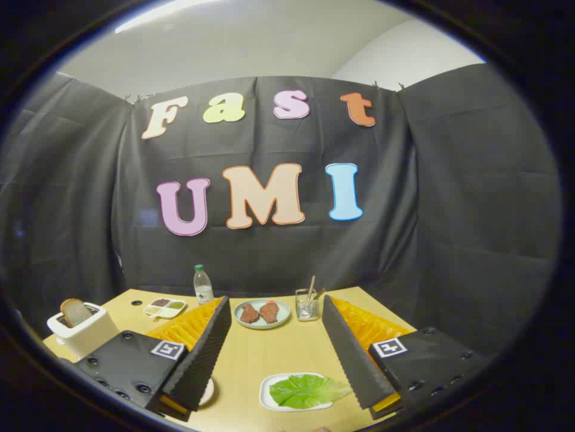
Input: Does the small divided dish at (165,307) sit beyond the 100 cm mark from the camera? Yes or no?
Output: no
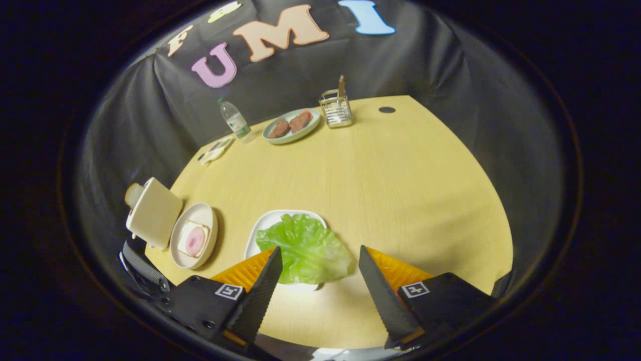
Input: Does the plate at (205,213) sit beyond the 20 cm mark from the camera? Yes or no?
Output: yes
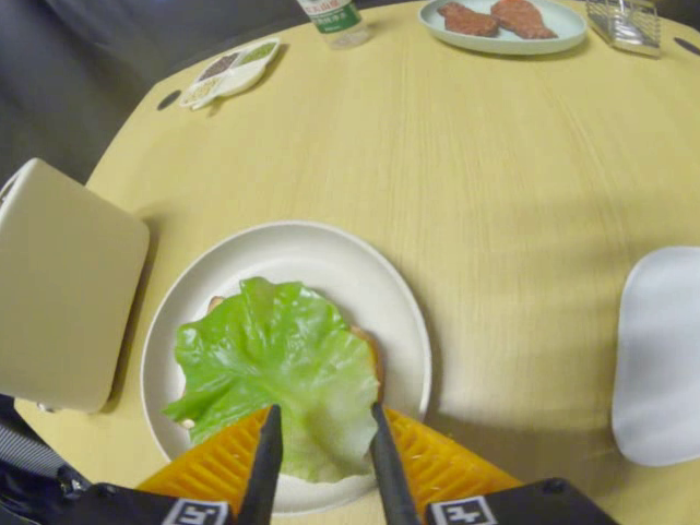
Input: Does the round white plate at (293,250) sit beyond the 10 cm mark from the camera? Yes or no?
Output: yes
